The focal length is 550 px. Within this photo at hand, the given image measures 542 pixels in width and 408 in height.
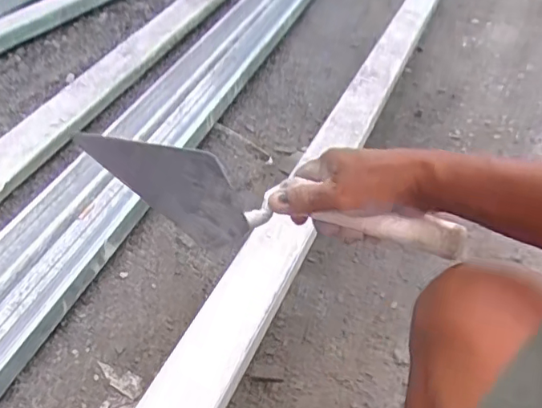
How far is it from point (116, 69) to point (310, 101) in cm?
51.8

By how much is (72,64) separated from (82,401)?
0.91m

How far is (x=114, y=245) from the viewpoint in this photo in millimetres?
967

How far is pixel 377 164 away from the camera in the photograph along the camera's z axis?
44.5cm

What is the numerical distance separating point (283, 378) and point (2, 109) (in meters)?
0.86

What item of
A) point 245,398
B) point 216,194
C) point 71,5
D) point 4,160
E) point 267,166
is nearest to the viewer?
point 216,194

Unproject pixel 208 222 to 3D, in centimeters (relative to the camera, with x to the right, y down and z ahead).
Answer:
(-5.6, 1.7, 50.1)

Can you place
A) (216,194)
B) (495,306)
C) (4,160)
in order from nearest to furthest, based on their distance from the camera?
(495,306) < (216,194) < (4,160)

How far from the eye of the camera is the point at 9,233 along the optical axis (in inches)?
36.70

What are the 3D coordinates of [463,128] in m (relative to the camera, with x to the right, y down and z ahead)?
(0.478, -0.187, 1.371)

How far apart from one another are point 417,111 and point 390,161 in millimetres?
1069

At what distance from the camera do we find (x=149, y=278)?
0.98 m

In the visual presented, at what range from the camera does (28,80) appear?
1307 millimetres

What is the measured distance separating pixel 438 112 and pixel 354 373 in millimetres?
822

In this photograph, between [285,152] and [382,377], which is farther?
[285,152]

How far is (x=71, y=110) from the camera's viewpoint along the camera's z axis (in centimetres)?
120.9

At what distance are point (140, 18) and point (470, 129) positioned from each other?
103.0cm

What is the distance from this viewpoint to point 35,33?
151.1 centimetres

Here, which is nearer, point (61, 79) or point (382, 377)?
point (382, 377)

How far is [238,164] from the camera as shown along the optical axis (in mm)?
1277

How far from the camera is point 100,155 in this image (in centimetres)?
50.9

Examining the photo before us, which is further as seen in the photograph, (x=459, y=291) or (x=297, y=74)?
(x=297, y=74)

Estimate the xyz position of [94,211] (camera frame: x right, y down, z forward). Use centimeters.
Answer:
(-32.8, 1.4, 102.3)
